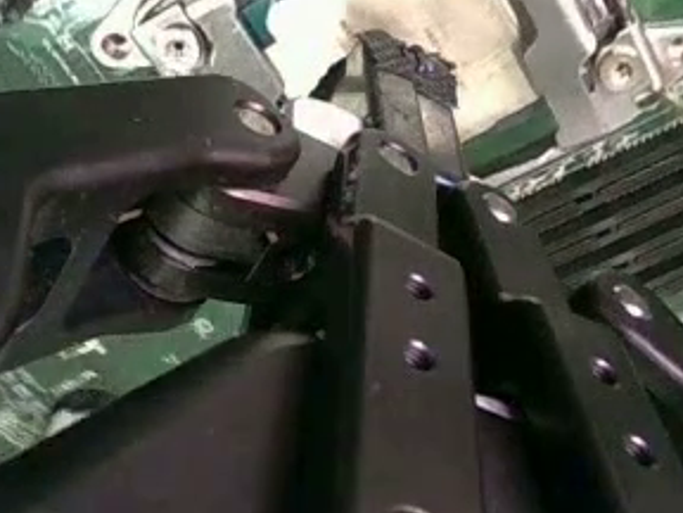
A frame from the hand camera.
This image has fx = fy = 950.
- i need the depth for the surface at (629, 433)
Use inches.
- 3.5 in
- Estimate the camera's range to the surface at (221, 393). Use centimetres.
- 7.8 cm
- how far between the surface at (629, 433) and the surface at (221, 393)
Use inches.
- 1.5 in
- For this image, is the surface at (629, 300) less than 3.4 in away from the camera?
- no
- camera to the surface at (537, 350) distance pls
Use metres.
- 0.099 m
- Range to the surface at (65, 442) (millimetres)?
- 69 mm
